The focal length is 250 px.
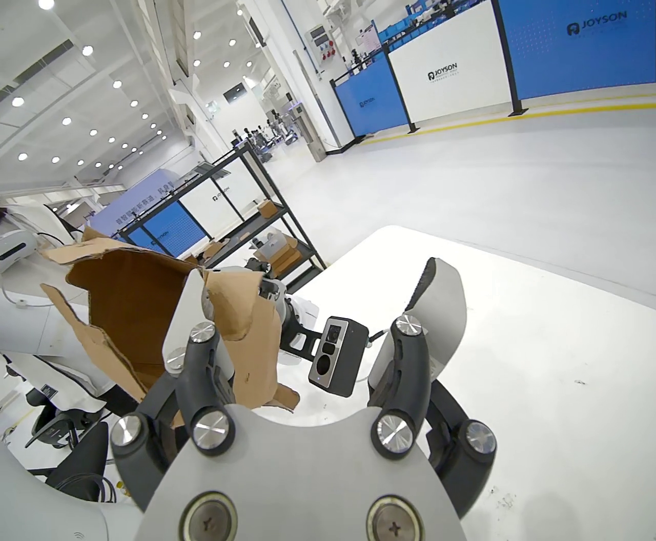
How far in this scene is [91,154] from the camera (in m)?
4.734

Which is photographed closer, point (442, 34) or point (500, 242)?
point (500, 242)

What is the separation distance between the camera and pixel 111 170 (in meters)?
4.991

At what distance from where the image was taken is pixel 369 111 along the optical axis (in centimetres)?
367.4

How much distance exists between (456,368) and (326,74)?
4.726 m

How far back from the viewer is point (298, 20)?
3.395 m

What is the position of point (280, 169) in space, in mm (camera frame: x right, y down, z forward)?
(-631, -1990, 4970)

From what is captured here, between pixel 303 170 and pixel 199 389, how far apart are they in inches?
206.33

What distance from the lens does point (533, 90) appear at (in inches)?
80.29

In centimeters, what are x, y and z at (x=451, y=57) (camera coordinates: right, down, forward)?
(149.4, -222.7, 238.1)

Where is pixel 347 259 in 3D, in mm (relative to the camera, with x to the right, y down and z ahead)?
(107, -24, 735)

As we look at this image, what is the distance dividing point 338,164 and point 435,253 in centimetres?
390.8

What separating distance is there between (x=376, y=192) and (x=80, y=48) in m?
4.392

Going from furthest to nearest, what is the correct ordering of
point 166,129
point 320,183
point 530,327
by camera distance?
1. point 166,129
2. point 320,183
3. point 530,327

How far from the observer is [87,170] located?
4.808 metres

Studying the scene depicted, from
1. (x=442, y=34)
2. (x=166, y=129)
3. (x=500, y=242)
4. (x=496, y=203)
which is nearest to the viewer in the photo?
(x=500, y=242)

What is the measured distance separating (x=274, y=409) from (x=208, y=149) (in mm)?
5733

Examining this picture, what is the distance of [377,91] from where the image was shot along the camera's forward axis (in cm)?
334.2

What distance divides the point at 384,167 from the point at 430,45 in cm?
135.6

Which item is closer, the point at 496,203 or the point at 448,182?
the point at 496,203

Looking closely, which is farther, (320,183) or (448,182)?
(320,183)

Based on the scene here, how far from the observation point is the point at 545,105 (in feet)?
6.725

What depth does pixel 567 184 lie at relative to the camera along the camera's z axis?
130.3 centimetres
